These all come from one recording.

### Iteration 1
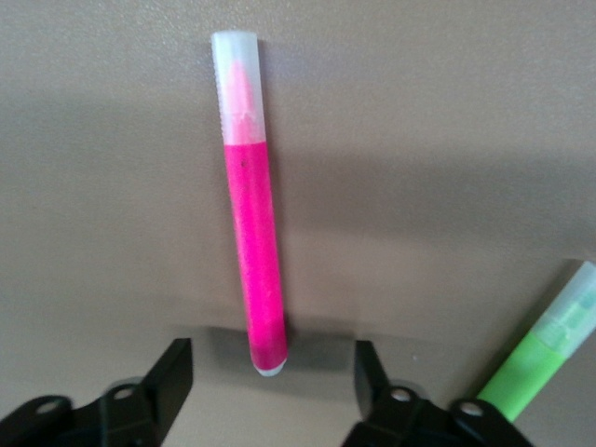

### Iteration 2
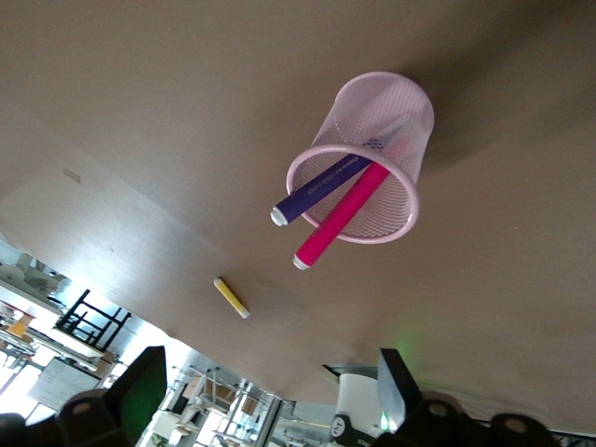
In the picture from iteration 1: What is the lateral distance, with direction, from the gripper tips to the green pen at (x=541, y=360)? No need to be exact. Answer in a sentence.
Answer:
Seen from the wrist camera, the green pen at (x=541, y=360) is offset from the fingertips by 106 millimetres right.
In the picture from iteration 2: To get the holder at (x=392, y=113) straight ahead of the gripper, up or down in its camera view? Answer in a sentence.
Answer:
To line up on the holder at (x=392, y=113), the camera view shows the gripper should go up.
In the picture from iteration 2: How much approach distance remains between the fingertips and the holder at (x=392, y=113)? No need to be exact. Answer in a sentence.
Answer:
For the fingertips to be even with the holder at (x=392, y=113), the arm must advance 99 millimetres.
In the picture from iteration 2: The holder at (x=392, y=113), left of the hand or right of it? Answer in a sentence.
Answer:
To reach the holder at (x=392, y=113), the hand has to go right.
